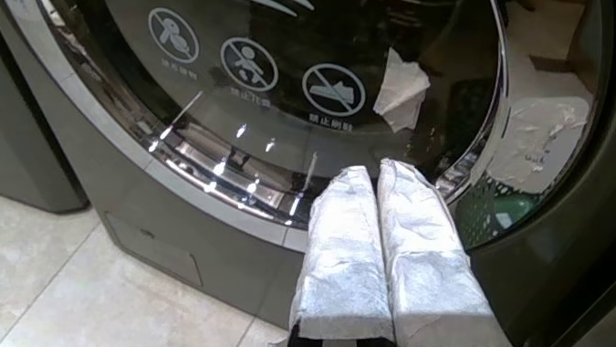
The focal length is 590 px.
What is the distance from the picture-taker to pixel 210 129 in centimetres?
60.9

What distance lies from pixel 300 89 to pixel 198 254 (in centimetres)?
44.6

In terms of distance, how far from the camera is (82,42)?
0.58 metres

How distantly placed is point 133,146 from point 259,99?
0.21 m

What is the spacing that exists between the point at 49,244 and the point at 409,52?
0.87m

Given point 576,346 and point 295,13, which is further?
point 576,346

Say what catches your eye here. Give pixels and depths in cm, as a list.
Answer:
- door (288,13): 43.5 cm

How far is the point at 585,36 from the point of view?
0.33 m

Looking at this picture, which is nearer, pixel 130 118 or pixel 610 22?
pixel 610 22

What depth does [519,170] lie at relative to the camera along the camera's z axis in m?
0.44

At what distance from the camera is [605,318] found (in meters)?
0.56

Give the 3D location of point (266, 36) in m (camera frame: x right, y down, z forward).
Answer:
(-0.034, -0.106, 0.467)

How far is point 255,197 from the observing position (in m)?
0.66

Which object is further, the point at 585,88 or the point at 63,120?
the point at 63,120

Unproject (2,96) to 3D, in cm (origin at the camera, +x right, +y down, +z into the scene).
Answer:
(-42.7, -10.7, 83.3)

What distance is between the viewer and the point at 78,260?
3.411 ft

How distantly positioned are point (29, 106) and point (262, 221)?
16.72 inches

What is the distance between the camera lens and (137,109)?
0.64 metres
